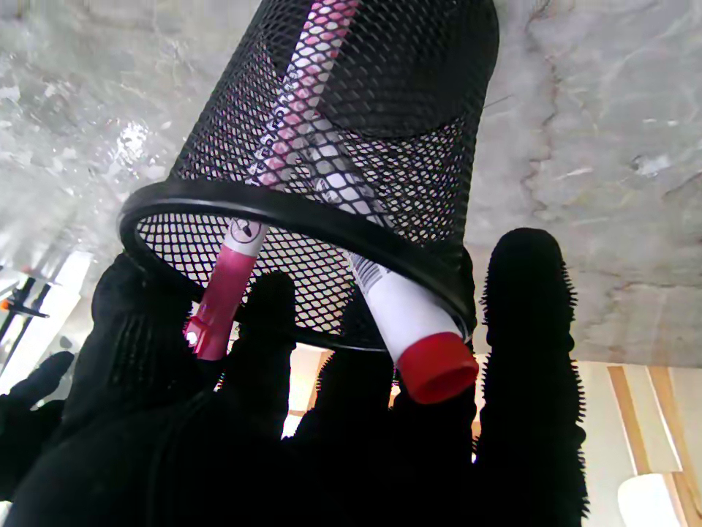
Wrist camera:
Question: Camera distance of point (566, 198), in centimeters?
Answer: Approximately 19.1 centimeters.

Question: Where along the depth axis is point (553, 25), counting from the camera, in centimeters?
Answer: The camera is 12.3 centimeters from point (553, 25).

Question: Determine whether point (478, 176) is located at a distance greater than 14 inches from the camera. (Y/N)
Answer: N

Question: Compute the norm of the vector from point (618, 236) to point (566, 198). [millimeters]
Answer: About 41 millimeters, straight-line.

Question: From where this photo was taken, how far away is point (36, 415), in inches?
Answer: 9.5 inches, roughly.

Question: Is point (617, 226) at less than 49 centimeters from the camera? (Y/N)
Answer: Y

